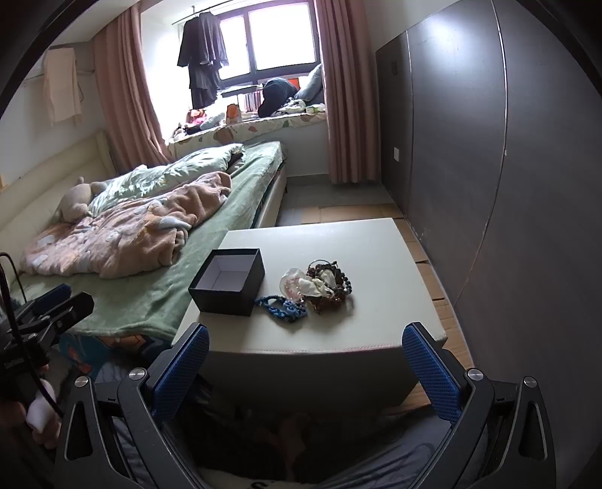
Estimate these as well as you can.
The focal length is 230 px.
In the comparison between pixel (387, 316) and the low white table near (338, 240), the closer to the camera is pixel (387, 316).
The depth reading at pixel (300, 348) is 313 mm.
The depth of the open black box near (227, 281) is 451 mm.
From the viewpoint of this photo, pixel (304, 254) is 497 mm away.
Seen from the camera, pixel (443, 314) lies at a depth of 800 mm.
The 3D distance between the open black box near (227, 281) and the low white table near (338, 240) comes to 258 mm.
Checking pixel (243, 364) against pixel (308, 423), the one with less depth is pixel (243, 364).
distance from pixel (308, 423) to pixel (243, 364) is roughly 393 mm
